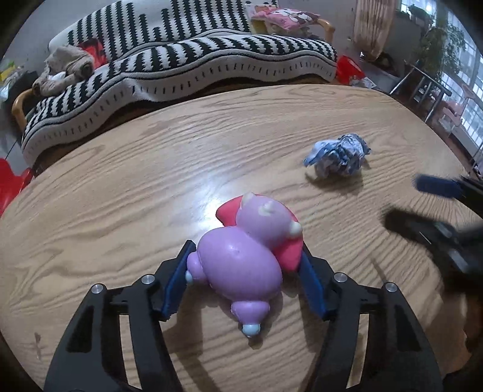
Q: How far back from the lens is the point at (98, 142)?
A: Approx. 211 millimeters
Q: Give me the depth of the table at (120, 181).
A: Approx. 165 millimeters
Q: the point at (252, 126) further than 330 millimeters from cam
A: No
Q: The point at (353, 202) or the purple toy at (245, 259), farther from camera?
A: The point at (353, 202)
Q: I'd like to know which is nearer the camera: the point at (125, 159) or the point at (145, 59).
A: The point at (125, 159)
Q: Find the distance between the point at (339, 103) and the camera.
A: Approx. 277 millimeters
